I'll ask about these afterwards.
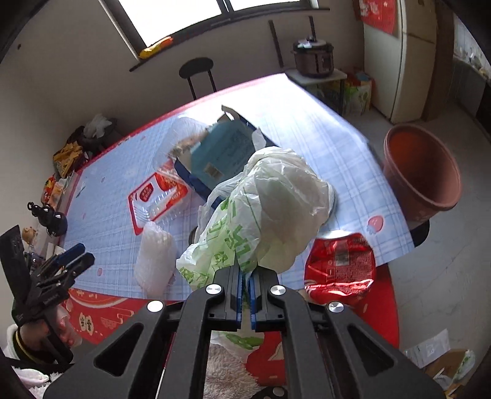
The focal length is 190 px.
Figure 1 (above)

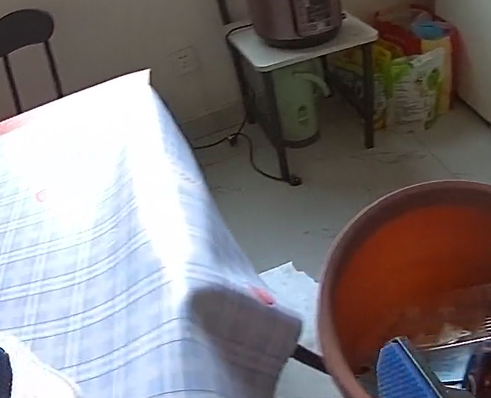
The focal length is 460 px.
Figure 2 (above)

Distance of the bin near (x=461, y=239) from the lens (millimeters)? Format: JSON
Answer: {"value_mm": 432}
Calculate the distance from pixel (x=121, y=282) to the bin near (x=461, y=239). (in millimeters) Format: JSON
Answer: {"value_mm": 333}
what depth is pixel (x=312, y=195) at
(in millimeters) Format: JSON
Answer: {"value_mm": 1423}
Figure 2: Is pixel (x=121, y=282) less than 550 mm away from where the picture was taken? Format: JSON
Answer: {"value": true}
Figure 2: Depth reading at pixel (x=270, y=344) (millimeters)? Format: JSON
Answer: {"value_mm": 341}
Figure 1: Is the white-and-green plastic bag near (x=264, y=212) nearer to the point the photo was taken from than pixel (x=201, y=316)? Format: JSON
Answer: {"value": false}
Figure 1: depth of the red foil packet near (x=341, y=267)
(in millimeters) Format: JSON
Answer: {"value_mm": 201}
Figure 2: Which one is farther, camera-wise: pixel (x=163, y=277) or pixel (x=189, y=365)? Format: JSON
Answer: {"value": "pixel (x=163, y=277)"}
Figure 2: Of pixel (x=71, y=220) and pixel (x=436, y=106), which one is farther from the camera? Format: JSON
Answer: {"value": "pixel (x=436, y=106)"}
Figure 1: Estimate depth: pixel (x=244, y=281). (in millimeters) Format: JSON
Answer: {"value_mm": 97}
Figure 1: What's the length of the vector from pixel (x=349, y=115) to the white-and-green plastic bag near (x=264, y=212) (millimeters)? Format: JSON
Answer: {"value_mm": 1696}
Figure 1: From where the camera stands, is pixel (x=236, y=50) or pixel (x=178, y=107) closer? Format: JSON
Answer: {"value": "pixel (x=236, y=50)"}
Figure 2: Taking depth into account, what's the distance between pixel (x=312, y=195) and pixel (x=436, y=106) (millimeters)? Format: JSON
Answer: {"value_mm": 585}
